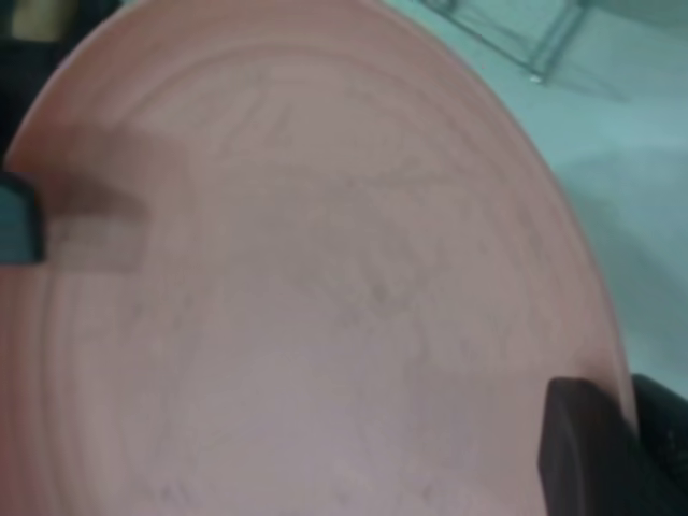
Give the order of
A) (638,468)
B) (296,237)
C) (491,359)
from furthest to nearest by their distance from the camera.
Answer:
(296,237) → (491,359) → (638,468)

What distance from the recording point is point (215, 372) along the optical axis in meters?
0.183

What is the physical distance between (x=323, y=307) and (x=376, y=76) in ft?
0.188

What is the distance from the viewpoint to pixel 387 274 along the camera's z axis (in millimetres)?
154

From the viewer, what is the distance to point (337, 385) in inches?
6.38

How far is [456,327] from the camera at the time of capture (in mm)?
145

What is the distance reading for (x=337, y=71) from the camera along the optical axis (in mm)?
155

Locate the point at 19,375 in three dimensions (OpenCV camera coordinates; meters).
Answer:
(-0.103, 0.036, 0.213)

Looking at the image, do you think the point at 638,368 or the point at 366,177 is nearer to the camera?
the point at 366,177

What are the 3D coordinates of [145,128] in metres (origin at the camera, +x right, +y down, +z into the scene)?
(-0.055, -0.039, 0.189)

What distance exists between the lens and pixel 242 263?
7.02 inches

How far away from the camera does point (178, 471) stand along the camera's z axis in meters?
0.187

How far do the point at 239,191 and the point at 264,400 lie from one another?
0.186 ft

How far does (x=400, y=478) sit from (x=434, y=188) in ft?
0.221

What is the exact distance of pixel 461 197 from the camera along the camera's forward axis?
14.3cm

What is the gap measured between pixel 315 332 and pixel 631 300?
0.541 feet

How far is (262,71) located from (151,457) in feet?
0.376

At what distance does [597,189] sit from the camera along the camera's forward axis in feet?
0.947

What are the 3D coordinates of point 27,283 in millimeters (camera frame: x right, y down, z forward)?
(-99, 6, 211)

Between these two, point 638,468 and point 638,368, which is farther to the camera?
point 638,368

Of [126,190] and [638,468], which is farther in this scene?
[126,190]

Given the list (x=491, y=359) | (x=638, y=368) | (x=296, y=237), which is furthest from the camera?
(x=638, y=368)
